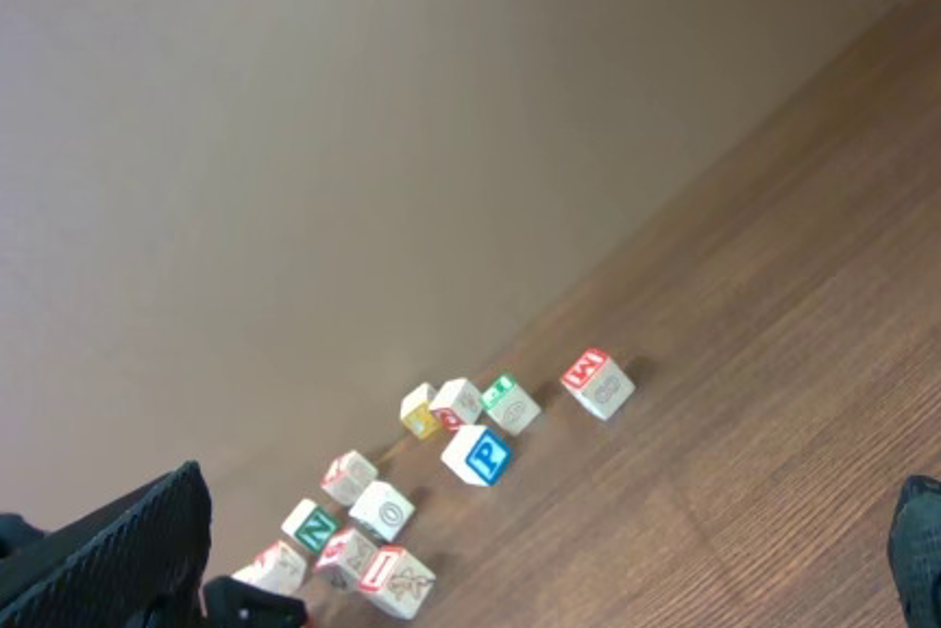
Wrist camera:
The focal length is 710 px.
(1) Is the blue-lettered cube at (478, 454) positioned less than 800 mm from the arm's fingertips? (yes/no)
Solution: Yes.
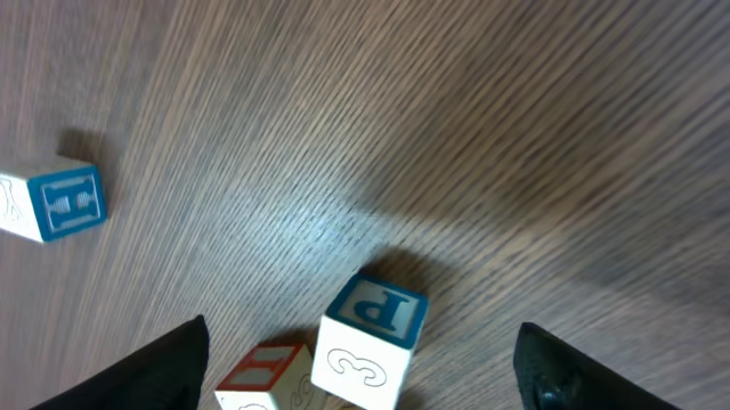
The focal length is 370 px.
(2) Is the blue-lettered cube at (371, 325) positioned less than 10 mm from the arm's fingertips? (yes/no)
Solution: No.
